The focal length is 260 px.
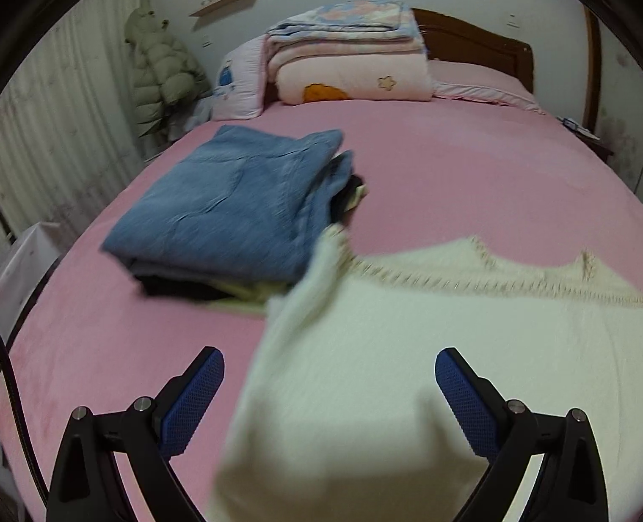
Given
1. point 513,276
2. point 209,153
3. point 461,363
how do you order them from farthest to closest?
point 209,153, point 513,276, point 461,363

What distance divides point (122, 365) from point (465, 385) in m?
0.334

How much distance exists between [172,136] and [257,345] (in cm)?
179.2

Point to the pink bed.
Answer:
(454, 168)

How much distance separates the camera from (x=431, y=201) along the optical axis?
0.348 metres

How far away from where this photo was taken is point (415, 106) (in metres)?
0.765

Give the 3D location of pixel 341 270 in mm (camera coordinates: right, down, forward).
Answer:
(19, 8, 241)

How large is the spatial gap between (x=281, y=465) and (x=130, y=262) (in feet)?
0.903

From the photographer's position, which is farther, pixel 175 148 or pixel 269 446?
pixel 175 148

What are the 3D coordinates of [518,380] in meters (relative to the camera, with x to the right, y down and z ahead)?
(0.162, 0.095, 0.153)

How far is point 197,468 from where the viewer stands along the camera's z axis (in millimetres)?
147

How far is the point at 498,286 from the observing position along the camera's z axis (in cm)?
21.9

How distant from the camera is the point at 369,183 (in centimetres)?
40.5

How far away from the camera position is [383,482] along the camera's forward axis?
0.398ft

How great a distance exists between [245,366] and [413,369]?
0.470 feet

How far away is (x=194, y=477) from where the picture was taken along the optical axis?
14.0 centimetres

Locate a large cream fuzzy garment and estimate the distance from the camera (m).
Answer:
[412, 350], 0.191 m

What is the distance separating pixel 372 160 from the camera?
0.470m

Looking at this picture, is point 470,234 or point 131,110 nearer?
point 470,234
